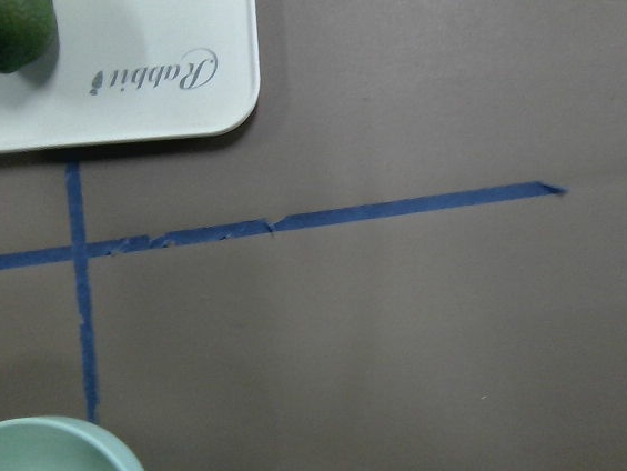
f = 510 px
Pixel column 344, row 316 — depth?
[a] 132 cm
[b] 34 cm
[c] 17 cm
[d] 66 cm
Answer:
[b]
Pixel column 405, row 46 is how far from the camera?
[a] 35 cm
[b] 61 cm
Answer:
[a]
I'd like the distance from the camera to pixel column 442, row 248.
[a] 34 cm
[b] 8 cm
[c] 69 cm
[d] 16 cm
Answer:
[a]
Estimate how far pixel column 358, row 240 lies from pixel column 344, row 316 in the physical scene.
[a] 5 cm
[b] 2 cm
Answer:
[a]
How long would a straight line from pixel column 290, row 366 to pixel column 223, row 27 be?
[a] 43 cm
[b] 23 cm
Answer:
[b]
